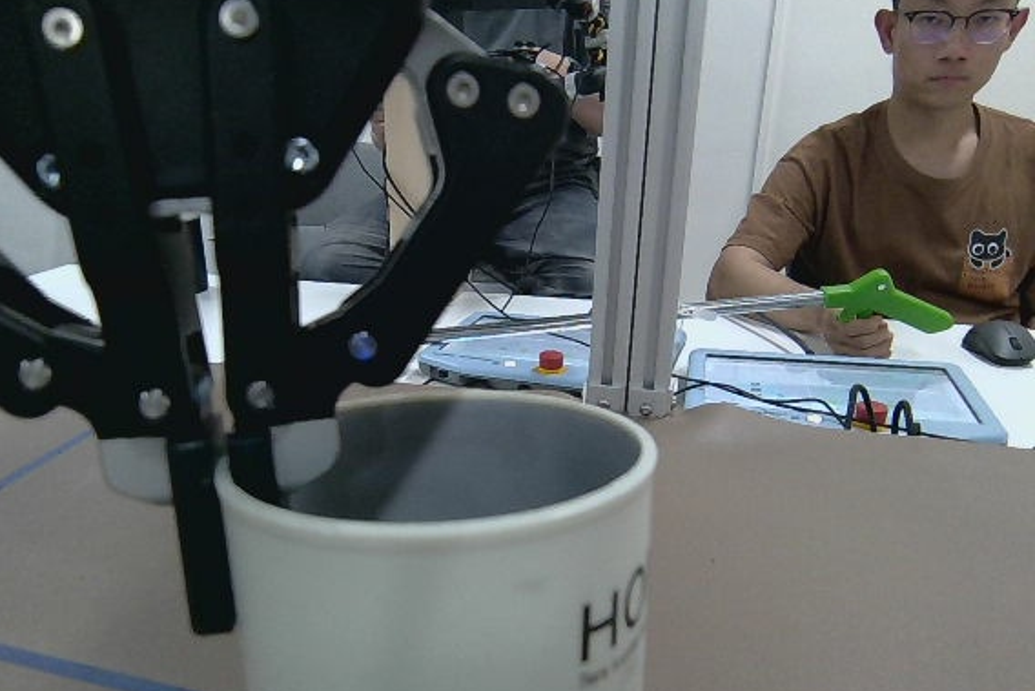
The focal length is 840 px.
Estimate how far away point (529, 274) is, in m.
1.552
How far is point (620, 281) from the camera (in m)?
0.622
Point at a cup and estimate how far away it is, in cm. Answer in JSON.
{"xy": [441, 597], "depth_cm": 13.8}
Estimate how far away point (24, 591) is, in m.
0.461
